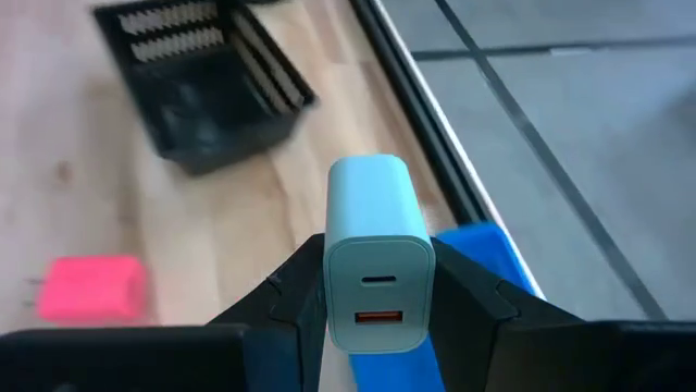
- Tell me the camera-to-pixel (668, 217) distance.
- 142.9 cm from the camera.
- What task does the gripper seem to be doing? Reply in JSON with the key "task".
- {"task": "holding a pale teal charger, perhaps to move it somewhere"}
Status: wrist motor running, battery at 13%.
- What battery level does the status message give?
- 13%
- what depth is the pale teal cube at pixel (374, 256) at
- I'd say 8.1 cm.
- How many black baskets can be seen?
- There is one black basket.
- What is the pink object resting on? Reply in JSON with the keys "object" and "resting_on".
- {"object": "pink object", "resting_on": "wooden surface"}
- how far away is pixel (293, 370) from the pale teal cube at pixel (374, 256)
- Roughly 3.1 cm in a straight line.
